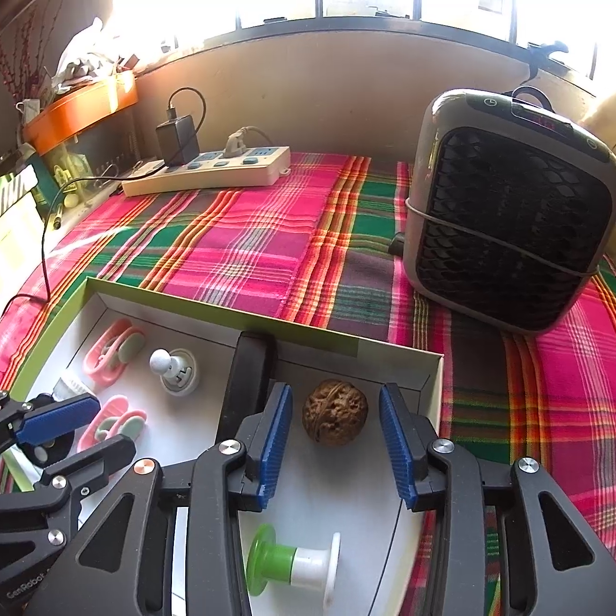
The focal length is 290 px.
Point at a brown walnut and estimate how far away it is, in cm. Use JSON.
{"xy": [334, 411], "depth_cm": 11.4}
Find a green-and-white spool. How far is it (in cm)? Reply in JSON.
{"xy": [290, 566], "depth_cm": 7.3}
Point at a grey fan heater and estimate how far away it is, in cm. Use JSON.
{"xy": [511, 209], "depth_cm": 11.2}
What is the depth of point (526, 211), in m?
0.108
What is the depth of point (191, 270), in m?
0.206
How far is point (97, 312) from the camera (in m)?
0.173
